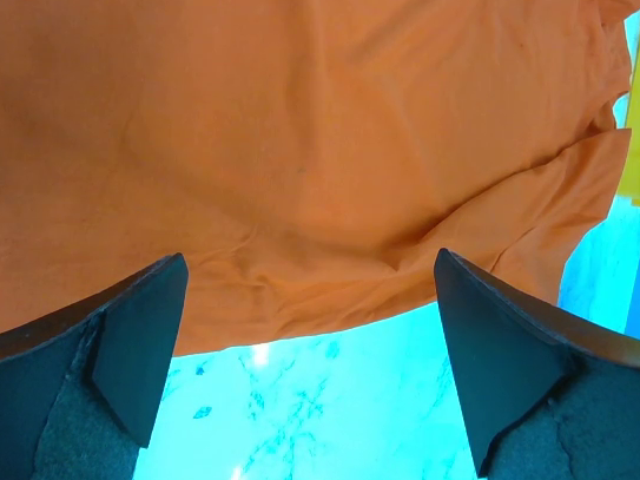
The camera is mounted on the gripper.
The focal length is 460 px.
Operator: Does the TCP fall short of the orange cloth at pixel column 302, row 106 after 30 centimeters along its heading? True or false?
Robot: false
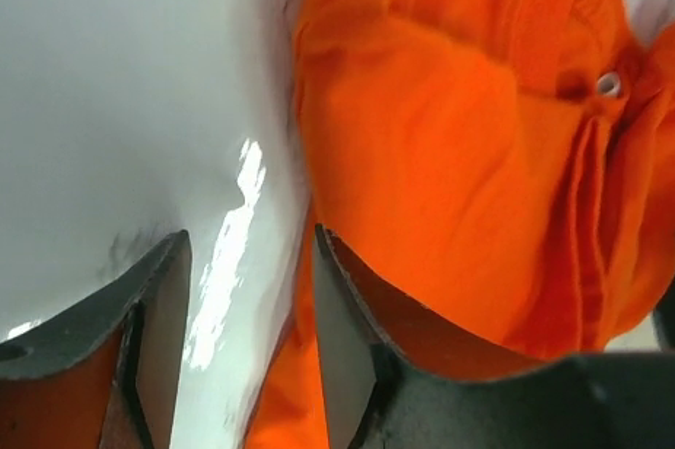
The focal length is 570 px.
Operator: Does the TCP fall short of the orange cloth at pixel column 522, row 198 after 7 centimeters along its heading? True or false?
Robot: false
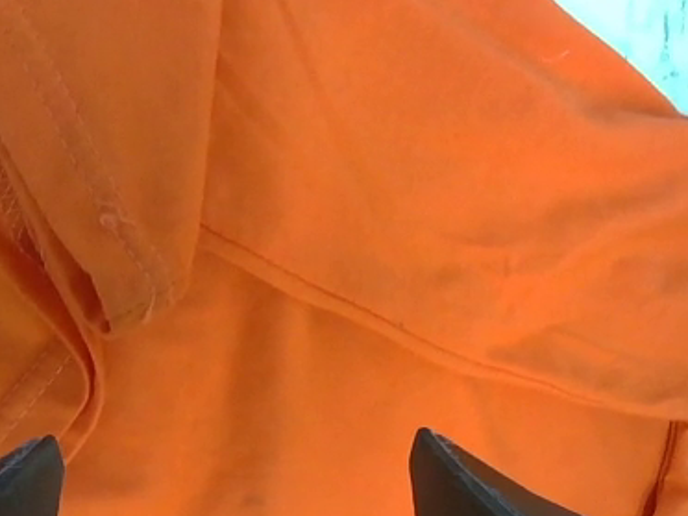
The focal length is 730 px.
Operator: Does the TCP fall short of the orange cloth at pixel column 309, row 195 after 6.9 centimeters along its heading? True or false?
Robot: true
